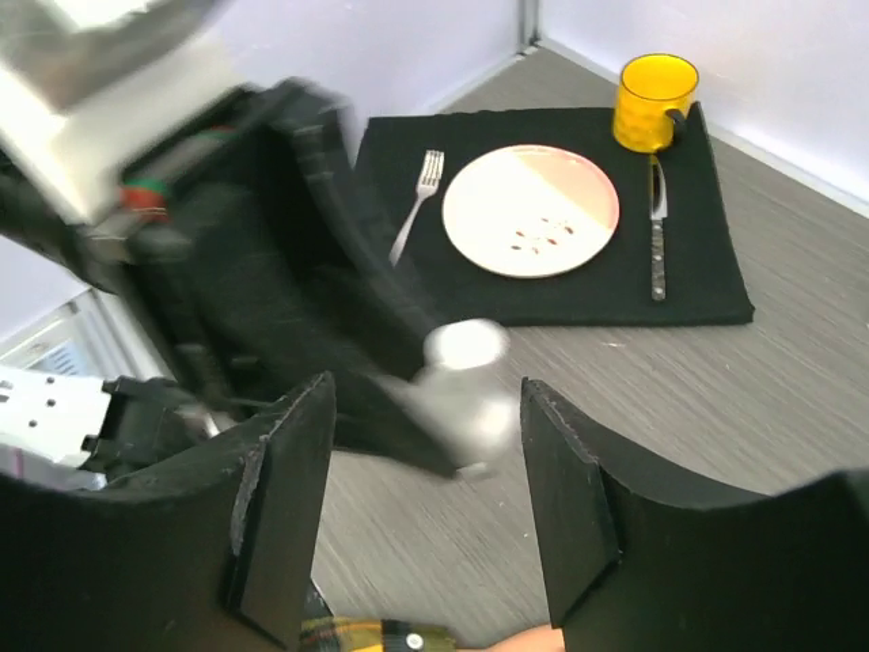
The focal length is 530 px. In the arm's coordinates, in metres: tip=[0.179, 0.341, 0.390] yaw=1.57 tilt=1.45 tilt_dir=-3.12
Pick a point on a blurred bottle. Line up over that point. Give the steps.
Blurred bottle: pixel (470, 387)
Going straight down, the gripper lands at: (437, 419)
Gap right in the image ≈ 0.012 m
Gap up in the image ≈ 0.005 m
Image right, in the arm's axes = (cos(yaw), sin(yaw)) = (cos(1.57), sin(1.57)) = (0.001, 1.000)
Image up, in the arm's axes = (-sin(yaw), cos(yaw)) = (-1.000, 0.001)
Move = gap right × image right + gap up × image up = 0.012 × (0.001, 1.000) + 0.005 × (-1.000, 0.001) = (-0.005, 0.012) m
Goal = tip + move = (0.179, 0.341) + (-0.005, 0.012) = (0.174, 0.353) m
Length of the move = √((-0.005)² + 0.012²) = 0.013 m
Lined up already (within 0.02 m)? 0.013 < 0.02, so yes
